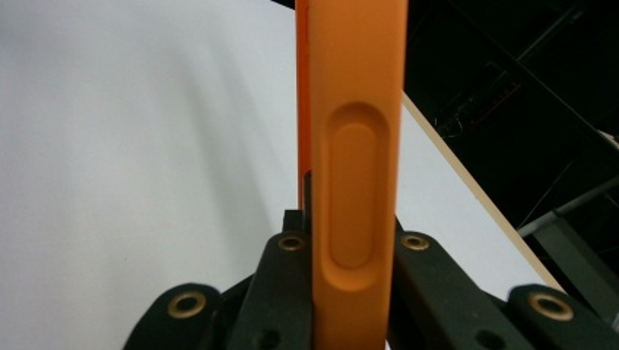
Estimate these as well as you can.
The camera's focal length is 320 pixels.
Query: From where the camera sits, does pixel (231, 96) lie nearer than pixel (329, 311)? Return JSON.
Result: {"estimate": false}
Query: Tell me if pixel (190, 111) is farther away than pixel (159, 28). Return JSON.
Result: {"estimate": false}
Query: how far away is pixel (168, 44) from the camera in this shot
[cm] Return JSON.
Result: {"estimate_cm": 30}
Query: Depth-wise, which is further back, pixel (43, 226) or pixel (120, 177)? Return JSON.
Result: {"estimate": "pixel (120, 177)"}
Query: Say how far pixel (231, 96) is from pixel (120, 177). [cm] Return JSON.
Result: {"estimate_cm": 14}
